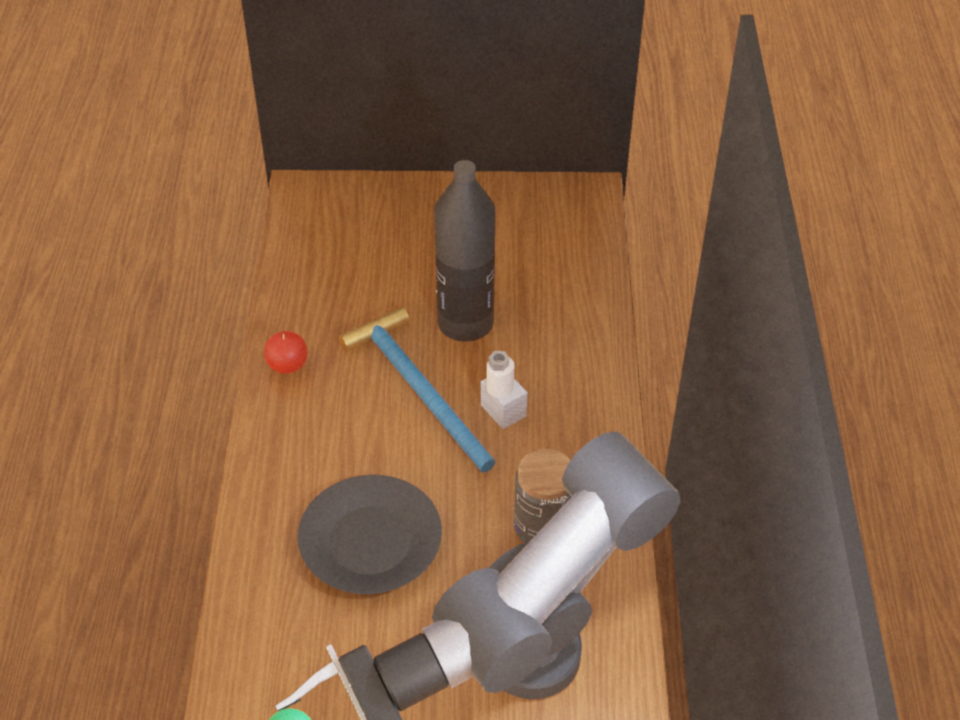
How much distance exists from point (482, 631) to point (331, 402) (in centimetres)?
62.1

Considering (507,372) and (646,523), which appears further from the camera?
(507,372)

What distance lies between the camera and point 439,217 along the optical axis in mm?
2007

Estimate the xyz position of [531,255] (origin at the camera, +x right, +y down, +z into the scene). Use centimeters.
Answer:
(8.3, -16.9, 229.5)

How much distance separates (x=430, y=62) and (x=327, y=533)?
79.7 cm

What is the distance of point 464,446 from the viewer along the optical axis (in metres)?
2.01

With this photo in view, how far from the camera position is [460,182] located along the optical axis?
196.8cm

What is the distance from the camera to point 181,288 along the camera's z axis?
345.9 centimetres

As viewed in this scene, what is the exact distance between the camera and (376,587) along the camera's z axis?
6.088ft

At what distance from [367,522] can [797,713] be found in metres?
0.62

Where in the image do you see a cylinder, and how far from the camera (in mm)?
(500, 380), 1993 mm

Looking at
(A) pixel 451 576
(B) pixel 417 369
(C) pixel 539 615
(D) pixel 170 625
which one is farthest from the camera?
(D) pixel 170 625

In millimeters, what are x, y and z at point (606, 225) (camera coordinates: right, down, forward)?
(209, -223, 2343)

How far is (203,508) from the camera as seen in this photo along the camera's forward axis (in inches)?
119.01

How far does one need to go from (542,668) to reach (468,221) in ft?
2.07

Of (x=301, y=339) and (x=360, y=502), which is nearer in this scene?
(x=360, y=502)

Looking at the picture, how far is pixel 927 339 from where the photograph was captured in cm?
335.3

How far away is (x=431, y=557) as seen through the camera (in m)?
1.88
